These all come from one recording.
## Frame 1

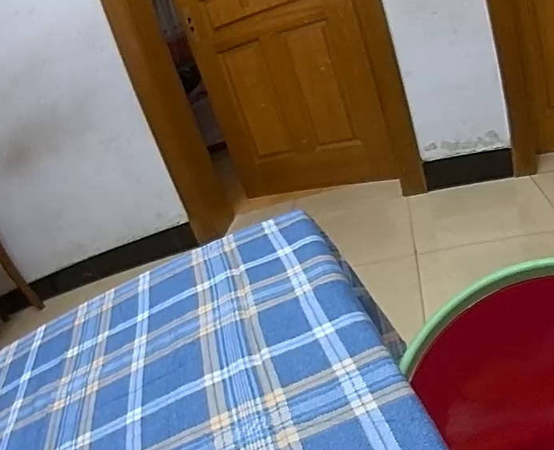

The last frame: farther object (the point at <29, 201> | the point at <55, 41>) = The point at <29, 201>
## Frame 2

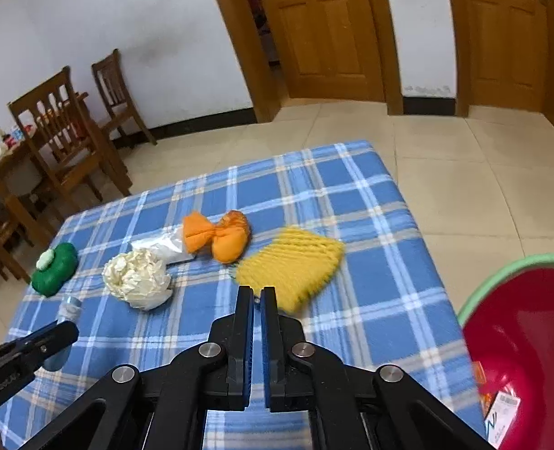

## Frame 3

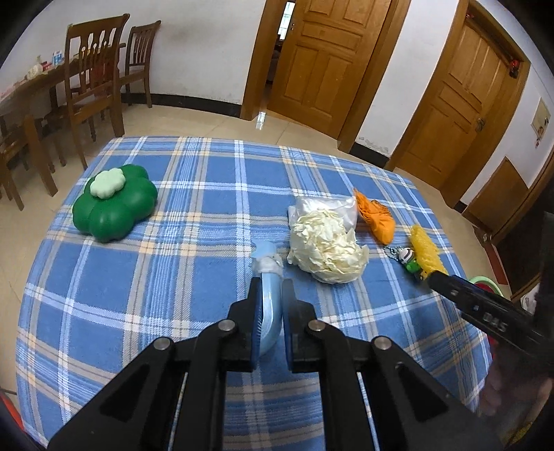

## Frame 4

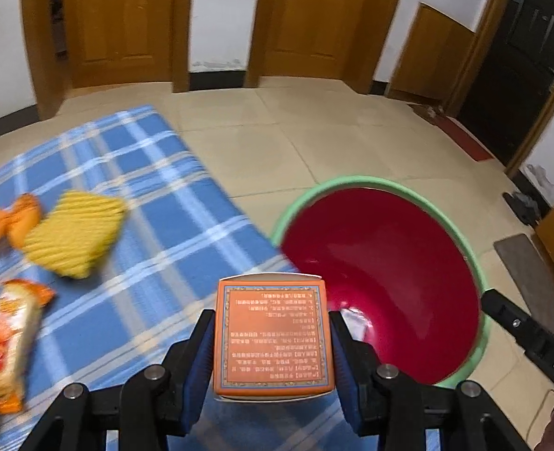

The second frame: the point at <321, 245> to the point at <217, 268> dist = 0.10 m
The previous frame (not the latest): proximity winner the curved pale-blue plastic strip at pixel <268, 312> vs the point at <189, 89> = The curved pale-blue plastic strip at pixel <268, 312>
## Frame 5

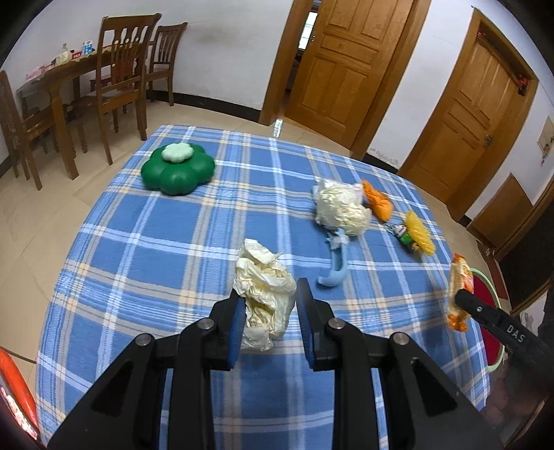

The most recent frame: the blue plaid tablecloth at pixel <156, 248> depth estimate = 0.18 m
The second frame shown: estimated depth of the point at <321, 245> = 0.23 m
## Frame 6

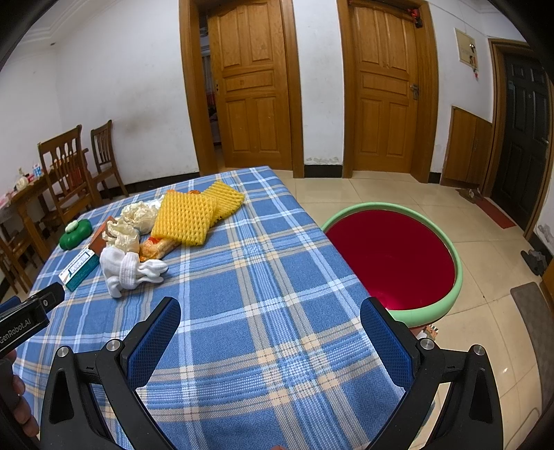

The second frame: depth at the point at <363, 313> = 0.19 m
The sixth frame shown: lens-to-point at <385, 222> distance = 0.36 m
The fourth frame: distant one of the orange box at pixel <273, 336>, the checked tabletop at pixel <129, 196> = The checked tabletop
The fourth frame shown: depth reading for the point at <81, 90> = 1.51 m
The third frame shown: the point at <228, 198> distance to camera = 0.22 m
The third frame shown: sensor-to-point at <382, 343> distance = 0.06 m
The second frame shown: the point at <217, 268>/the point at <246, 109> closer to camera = The point at <217, 268>
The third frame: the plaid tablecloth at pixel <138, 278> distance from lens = 0.14 m
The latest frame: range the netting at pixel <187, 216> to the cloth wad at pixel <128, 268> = 0.11 m
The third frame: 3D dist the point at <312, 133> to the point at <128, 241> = 1.89 m
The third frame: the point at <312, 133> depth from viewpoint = 1.76 m
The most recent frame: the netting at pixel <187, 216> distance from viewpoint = 0.28 m
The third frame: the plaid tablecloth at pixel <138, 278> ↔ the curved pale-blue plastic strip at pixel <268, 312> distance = 0.11 m
